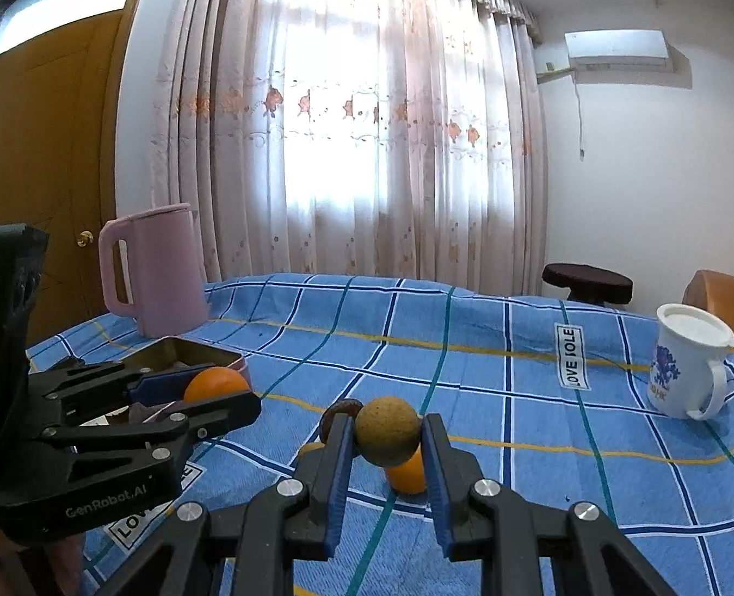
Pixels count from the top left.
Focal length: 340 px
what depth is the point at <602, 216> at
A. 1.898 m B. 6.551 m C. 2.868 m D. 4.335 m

A.

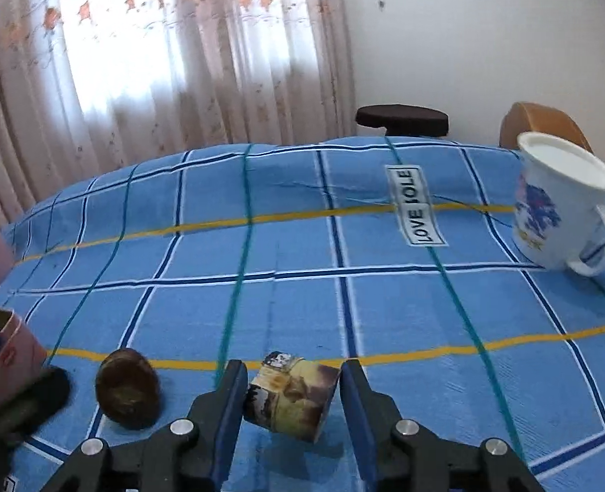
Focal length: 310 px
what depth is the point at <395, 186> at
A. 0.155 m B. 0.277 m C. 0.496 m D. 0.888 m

B.

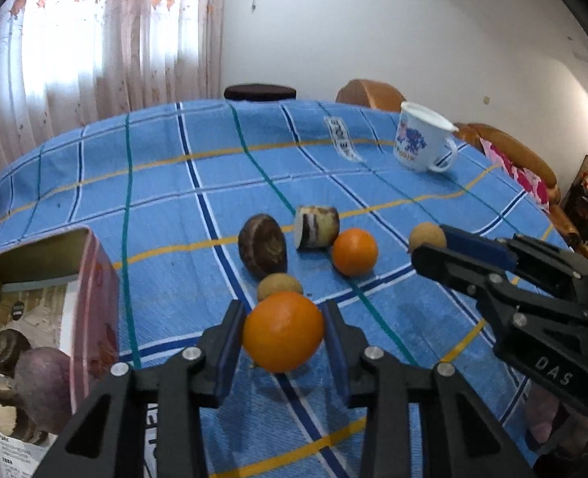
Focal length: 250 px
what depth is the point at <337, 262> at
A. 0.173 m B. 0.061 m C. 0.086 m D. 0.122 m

A.

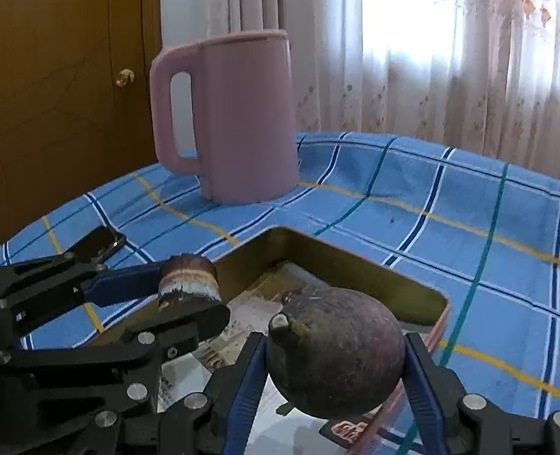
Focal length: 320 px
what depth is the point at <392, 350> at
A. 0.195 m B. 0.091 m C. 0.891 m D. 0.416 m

B.

